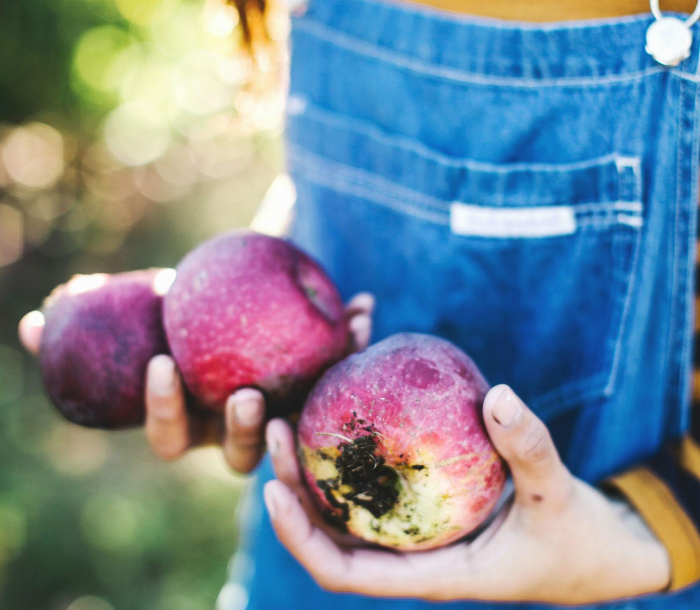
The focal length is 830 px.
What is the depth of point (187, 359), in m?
0.326
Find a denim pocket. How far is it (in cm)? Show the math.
Location: (481, 251)
Edges: (290, 162), (624, 319)
Apparent size = sqrt((624 - 290)^2 + (319 - 162)^2) = 369 px
True size ≈ 14.5 cm
Distance = focal length * true size / apparent size = 830 * 14.5 / 369 = 32.6 cm
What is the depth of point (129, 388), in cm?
34.6
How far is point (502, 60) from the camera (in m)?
0.309
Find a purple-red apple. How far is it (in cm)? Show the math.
Location: (401, 444)
Edges: (378, 343), (426, 547)
Apparent size = sqrt((426 - 378)^2 + (547 - 343)^2) = 210 px
True size ≈ 7.4 cm
Distance = focal length * true size / apparent size = 830 * 7.4 / 210 = 29.2 cm
